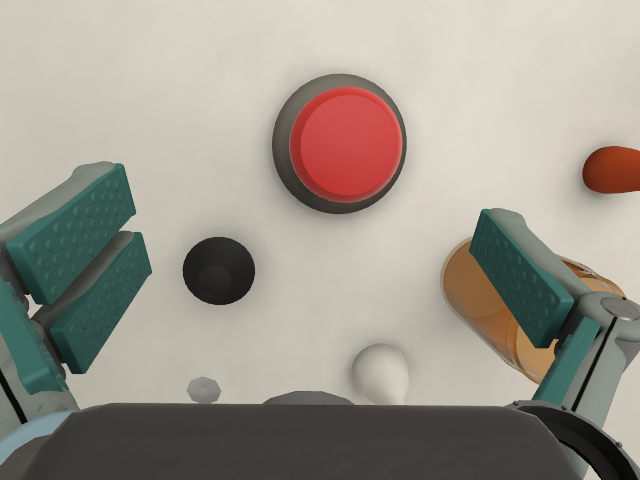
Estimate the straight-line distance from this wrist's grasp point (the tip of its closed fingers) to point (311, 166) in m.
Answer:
0.148

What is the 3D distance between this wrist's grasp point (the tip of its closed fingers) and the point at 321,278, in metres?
0.219

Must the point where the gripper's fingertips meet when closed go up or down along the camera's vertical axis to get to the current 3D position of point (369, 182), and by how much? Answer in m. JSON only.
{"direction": "up", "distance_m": 0.039}

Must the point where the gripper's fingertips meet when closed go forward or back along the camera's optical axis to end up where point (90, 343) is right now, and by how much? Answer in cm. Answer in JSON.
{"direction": "back", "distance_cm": 2.8}

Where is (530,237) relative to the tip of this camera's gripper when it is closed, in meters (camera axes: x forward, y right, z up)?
(-0.020, 0.069, -0.004)

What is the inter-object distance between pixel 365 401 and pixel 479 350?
0.131 metres

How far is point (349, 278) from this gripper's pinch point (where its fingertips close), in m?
0.224

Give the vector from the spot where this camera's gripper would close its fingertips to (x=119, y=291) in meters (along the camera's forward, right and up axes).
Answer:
(-0.015, -0.061, -0.022)

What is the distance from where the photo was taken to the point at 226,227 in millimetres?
327

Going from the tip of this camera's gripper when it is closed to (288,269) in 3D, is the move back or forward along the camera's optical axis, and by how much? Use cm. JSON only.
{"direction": "forward", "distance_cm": 21.0}

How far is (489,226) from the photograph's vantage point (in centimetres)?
12.4

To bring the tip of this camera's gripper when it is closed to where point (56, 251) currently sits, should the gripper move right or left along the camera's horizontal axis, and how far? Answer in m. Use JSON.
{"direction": "left", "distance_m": 0.060}

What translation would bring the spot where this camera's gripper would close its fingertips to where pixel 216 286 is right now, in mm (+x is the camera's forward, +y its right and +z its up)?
(139, -73, -40)

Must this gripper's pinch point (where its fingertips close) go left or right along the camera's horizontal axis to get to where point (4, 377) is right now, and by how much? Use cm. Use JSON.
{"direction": "left", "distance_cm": 4.1}

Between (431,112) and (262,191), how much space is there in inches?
6.43

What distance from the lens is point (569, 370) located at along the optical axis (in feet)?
0.236

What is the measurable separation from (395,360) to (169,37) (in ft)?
1.115

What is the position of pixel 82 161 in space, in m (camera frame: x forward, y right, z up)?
(0.302, -0.196, 0.065)

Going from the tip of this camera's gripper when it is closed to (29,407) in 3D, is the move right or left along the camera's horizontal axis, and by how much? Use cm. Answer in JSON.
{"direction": "left", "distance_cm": 3.7}

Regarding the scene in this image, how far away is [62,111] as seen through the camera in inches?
11.49
